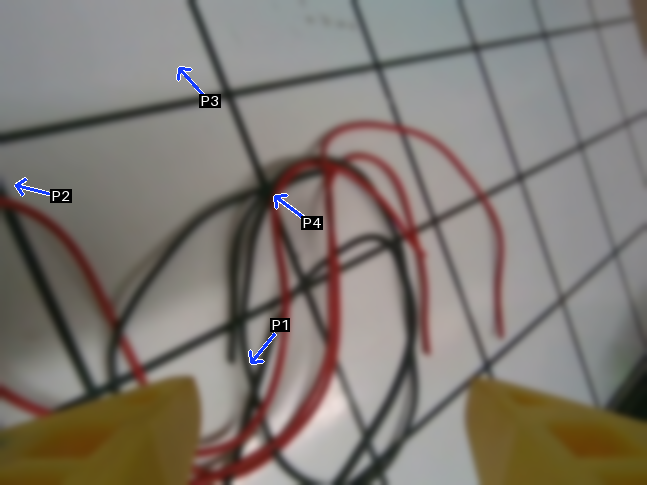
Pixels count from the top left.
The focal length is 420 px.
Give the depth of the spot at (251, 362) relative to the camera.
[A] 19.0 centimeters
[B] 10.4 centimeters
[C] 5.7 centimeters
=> [A] 19.0 centimeters
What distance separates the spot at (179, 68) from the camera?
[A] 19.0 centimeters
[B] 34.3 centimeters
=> [A] 19.0 centimeters
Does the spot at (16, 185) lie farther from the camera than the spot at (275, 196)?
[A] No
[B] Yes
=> [A] No
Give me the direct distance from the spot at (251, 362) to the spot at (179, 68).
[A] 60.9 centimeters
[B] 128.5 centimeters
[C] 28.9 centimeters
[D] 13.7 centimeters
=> [D] 13.7 centimeters
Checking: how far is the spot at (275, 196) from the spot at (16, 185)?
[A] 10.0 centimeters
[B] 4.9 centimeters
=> [A] 10.0 centimeters
